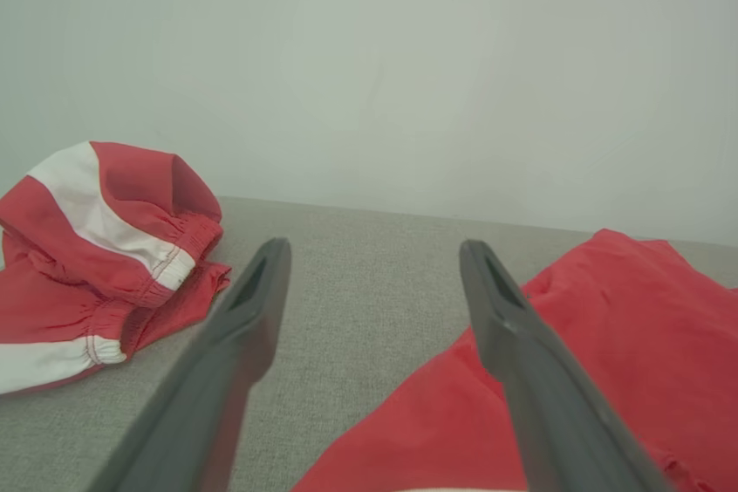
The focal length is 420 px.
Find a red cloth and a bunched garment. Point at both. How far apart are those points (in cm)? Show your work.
Red cloth: pixel (673, 378), depth ~ 25.1 cm
Bunched garment: pixel (80, 275), depth ~ 23.6 cm
Gap in the image plane ~ 35.5 cm
Depth gap = 25.1 - 23.6 = 1.5 cm
Straight-line distance = sqrt(gap in the image plane**2 + depth gap**2) = sqrt(35.5**2 + 1.5**2) = 35.5 cm
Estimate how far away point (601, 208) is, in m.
0.662
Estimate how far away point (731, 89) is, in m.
0.579
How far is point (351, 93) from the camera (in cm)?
59.6
